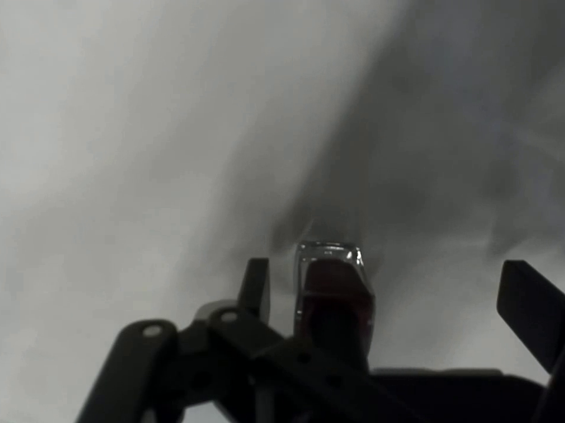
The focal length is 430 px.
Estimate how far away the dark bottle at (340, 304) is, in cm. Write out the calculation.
Real span: about 2.6 cm
Opposite edges: (295, 304), (374, 305)
Apparent span = sqrt((374 - 295)^2 + (305 - 304)^2) = 79 px
Depth = focal length * real span / apparent span = 430 * 2.6 / 79 = 14.2 cm
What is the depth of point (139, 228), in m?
0.18
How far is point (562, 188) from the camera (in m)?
0.18
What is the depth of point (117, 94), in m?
0.16
